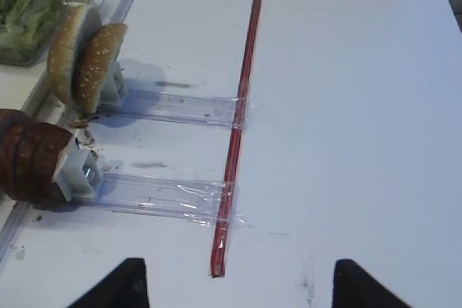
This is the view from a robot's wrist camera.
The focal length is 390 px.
<question>What is the current distance between the fingertips and the patties at 22,156 (meters)? No need to be exact. Digits only.</question>
<answer>0.23</answer>
<question>What's the approach distance from the fingertips to the red strip at 235,136 (meters)? No need to be exact. Digits only.</question>
<answer>0.27</answer>
